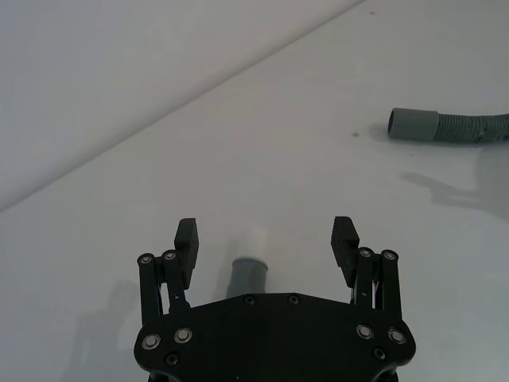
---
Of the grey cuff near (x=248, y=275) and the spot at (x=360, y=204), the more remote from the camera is the spot at (x=360, y=204).
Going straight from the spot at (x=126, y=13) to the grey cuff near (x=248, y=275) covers 0.220 metres.
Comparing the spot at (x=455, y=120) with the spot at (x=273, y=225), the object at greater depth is the spot at (x=455, y=120).
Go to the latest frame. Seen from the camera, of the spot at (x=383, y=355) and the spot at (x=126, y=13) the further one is the spot at (x=126, y=13).
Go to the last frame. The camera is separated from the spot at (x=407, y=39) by 0.452 metres.
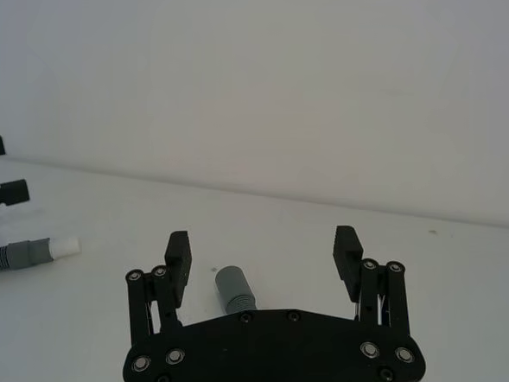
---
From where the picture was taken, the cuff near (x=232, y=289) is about 0.263 metres away.
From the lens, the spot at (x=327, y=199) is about 0.420 metres away.
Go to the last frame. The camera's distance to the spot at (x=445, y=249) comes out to 0.343 metres.
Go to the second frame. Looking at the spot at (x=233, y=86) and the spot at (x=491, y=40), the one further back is the spot at (x=233, y=86).
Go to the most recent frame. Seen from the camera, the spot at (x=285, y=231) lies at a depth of 0.377 metres.
